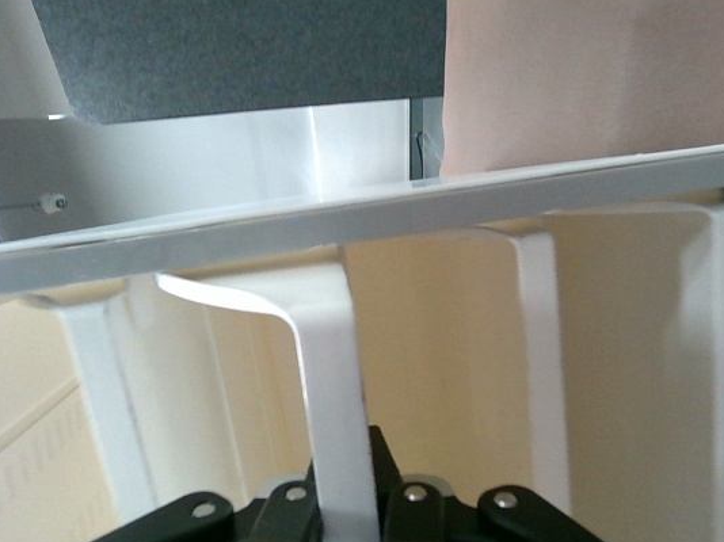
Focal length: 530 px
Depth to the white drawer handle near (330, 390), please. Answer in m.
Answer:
0.115 meters
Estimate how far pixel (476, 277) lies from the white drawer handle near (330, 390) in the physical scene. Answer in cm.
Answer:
11.7 centimeters
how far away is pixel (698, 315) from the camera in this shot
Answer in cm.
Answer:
18.2 centimeters
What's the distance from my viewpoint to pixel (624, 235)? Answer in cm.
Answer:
22.2 centimeters
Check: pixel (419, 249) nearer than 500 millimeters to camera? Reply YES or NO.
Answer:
YES
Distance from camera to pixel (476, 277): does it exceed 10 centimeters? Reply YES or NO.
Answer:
YES
